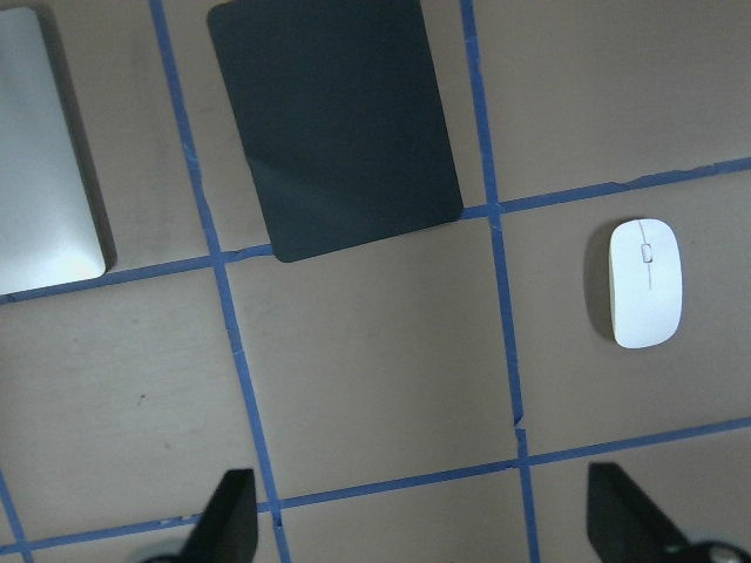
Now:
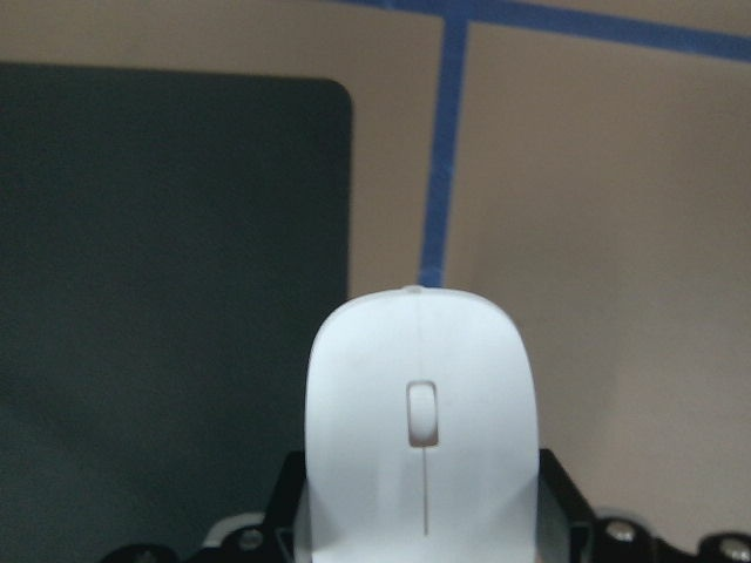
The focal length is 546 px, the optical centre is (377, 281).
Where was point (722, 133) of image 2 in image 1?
out of view
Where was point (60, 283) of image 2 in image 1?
[239, 73]
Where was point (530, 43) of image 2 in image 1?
out of view
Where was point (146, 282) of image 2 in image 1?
[278, 60]
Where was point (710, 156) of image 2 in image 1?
out of view
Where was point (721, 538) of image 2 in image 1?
on the gripper
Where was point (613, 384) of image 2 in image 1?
[513, 46]
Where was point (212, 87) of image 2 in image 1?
out of view
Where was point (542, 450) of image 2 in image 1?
on the gripper
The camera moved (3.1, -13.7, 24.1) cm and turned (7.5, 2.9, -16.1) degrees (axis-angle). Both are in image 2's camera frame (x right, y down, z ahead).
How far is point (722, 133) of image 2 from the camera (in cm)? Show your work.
Match in image 1: out of view, so can't triangulate
Depth by eye: about 21.1 cm
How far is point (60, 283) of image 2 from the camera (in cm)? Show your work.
Match in image 1: (239, 73)
Lens distortion: small
With the camera's turn undone = (239, 73) rotated by (-7.5, -2.9, 16.1) degrees = (268, 116)
Parallax in x = 268 - 60 = 208 px
Pixels from centre = 268 - 377 = -109 px
Depth = (focal length * move right - pixels from centre * move ahead) / parallax = (546 * 3.1 - (-109) * 24.1) / 208 = (1692.6 - (-2626.9)) / 208 = 4319.5 / 208 = 20.8 cm
